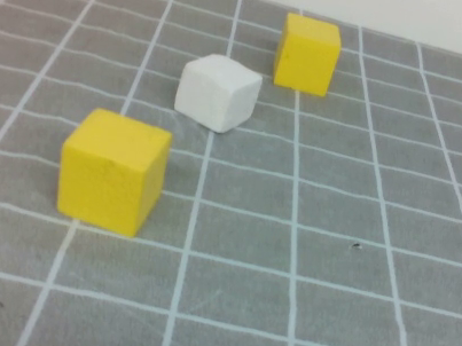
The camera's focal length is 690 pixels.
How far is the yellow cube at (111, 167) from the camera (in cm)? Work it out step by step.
Real size ≈ 4.8 cm
Edge pixels: (92, 224), (129, 118)
Size in pixels = √((129 − 92)² + (224 − 118)²) = 112 px
Depth = focal length × real size / size in pixels = 690 × 4.8 / 112 = 29.6 cm
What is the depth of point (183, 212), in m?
0.321
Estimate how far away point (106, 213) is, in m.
0.293
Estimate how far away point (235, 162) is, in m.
0.364
